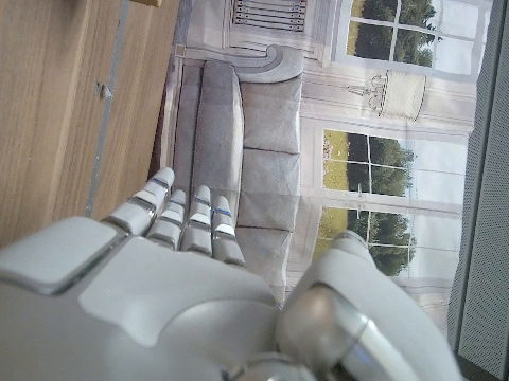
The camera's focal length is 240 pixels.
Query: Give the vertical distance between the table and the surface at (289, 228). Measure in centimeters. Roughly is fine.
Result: Relative to the table, the height of the surface at (289, 228) is 37 centimetres.
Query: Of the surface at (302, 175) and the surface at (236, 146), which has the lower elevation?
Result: The one that's lower is the surface at (236, 146).
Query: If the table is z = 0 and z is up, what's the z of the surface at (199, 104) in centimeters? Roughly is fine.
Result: The surface at (199, 104) is 9 centimetres above the table.
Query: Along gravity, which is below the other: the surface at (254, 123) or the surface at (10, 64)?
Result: Of the surface at (254, 123) and the surface at (10, 64), the surface at (10, 64) is lower.
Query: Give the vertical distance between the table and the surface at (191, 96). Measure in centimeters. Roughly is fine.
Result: Measured up from the table, the surface at (191, 96) is at 7 centimetres.
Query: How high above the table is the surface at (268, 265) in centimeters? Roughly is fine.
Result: Relative to the table, the height of the surface at (268, 265) is 34 centimetres.
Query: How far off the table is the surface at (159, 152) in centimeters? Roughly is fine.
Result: Relative to the table, the height of the surface at (159, 152) is 2 centimetres.
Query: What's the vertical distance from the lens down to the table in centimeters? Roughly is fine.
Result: The lens's height over the table is 17 centimetres.
